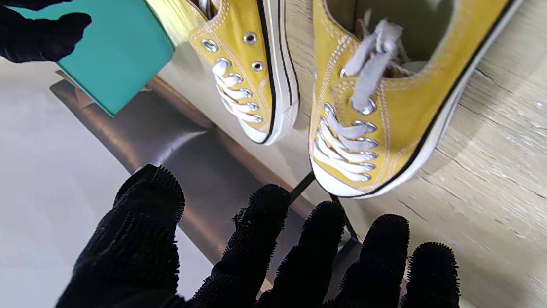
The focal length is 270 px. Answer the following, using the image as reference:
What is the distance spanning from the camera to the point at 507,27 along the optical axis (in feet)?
0.380

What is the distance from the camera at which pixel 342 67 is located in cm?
12.7

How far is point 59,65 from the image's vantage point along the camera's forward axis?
349 mm

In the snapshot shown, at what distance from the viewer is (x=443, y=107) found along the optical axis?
128 mm

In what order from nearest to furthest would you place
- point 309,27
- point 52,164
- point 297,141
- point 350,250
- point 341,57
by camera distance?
1. point 341,57
2. point 309,27
3. point 297,141
4. point 350,250
5. point 52,164

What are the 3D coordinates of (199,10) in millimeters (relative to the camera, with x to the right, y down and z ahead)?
(-49, -94, 181)

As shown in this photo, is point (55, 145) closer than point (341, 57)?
No

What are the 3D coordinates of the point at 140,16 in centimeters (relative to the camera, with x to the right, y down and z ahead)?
(-19.1, -19.5, 39.0)

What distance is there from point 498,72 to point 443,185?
109 mm

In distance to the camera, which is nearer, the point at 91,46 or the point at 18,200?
the point at 91,46

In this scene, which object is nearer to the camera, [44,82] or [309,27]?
[309,27]

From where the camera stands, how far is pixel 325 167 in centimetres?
21.4

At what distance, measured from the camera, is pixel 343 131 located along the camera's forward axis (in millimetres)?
148

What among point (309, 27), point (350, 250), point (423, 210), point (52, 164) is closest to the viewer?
point (309, 27)

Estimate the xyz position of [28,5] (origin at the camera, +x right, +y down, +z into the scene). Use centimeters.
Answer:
(-22.0, -13.3, 23.9)

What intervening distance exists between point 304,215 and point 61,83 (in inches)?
28.41

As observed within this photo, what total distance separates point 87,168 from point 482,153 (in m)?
0.708

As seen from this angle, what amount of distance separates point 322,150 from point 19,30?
257 mm

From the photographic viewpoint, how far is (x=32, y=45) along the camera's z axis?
21.2 cm

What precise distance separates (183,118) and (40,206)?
1.194 feet

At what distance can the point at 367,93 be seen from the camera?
0.366 ft

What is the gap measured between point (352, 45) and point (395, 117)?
3.6cm

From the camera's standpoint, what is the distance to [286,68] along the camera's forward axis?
0.778ft
